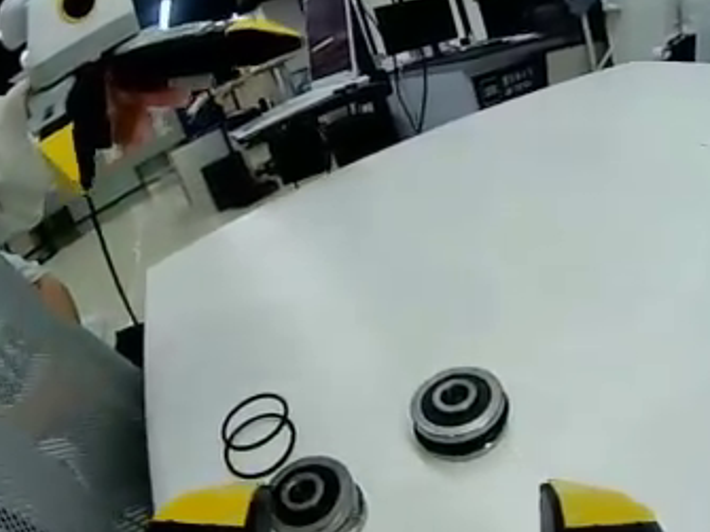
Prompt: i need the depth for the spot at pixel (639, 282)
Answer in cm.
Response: about 22.6 cm

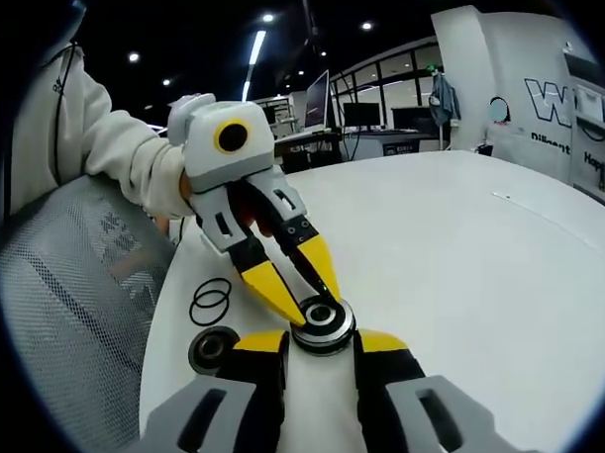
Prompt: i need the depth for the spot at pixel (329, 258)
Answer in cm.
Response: about 14.0 cm

